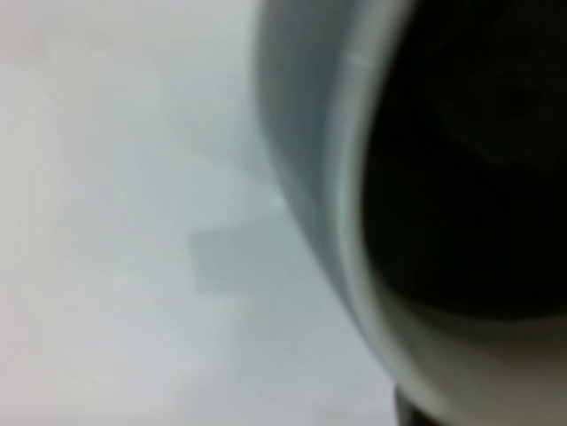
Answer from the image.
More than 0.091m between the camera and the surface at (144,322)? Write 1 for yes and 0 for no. 1
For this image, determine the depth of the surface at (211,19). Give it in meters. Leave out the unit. 0.143
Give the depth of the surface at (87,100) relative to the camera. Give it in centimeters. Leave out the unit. 14.9
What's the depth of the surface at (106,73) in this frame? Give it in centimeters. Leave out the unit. 14.6
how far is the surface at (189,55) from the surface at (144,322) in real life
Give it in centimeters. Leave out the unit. 8.8
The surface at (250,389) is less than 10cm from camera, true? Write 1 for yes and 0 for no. 0
